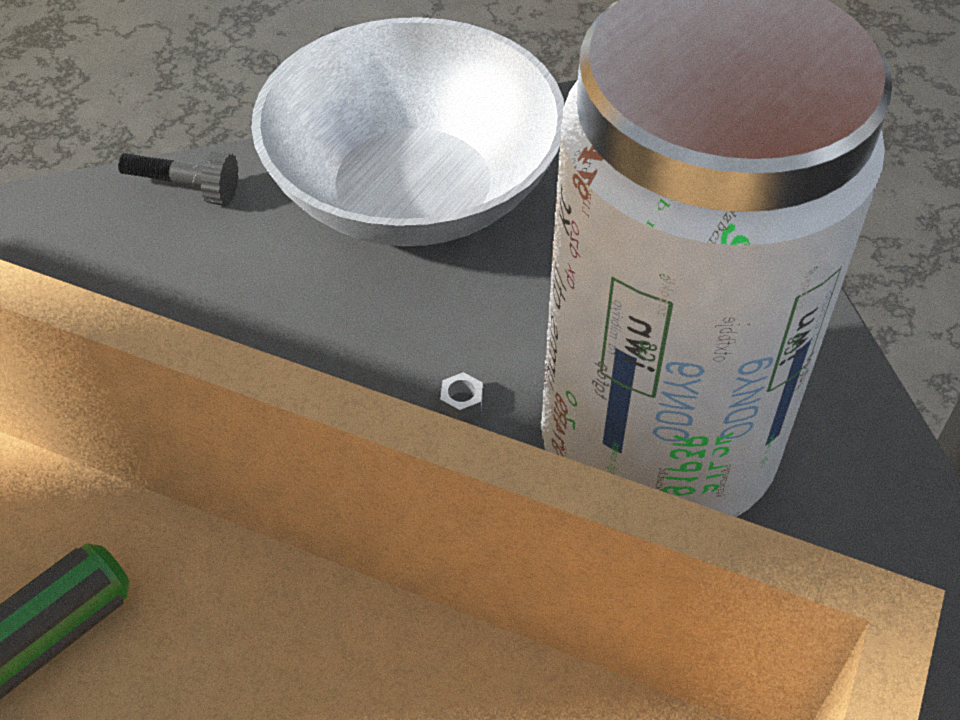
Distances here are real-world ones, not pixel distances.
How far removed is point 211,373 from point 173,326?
0.019 meters

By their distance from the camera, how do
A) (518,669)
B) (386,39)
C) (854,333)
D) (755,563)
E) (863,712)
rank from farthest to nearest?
1. (386,39)
2. (854,333)
3. (518,669)
4. (755,563)
5. (863,712)

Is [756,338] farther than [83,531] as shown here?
No

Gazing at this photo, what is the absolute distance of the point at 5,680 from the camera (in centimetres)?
31.7

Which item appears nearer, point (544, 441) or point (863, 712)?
point (863, 712)

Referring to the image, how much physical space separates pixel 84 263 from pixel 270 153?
0.077m

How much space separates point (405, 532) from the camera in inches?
12.56

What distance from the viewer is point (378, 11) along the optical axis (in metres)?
1.734

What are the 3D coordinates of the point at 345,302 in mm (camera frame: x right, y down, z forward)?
(-46, -20, 417)

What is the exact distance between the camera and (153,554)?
0.353m

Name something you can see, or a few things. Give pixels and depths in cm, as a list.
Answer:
- bowl (408, 129): 46.6 cm
- nut (461, 386): 39.1 cm

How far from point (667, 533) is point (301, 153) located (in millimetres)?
229

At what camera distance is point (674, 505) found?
0.917 ft

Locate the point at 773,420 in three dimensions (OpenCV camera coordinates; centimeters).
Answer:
(7.8, 1.6, 32.2)

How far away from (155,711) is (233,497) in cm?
6.1

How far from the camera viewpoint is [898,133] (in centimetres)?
157.2

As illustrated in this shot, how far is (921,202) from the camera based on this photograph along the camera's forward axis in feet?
4.902

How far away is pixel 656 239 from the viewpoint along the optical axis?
0.264 m
